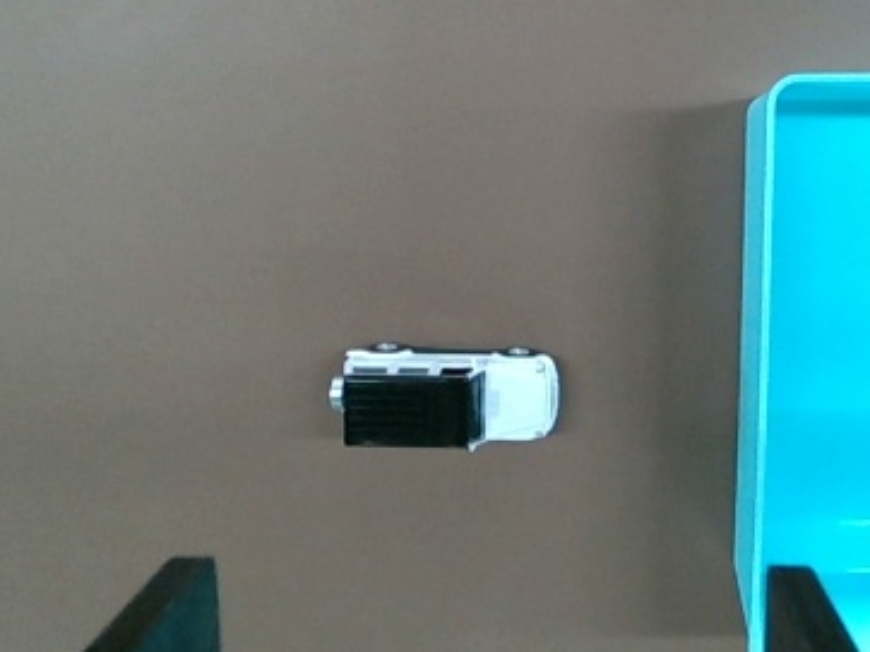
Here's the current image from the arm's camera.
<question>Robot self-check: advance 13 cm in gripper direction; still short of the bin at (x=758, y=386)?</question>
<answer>yep</answer>
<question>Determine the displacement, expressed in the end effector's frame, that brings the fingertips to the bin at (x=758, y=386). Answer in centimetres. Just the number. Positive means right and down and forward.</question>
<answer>[11.6, 5.1, 31.1]</answer>
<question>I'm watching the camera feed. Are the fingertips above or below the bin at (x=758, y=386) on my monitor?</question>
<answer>below</answer>
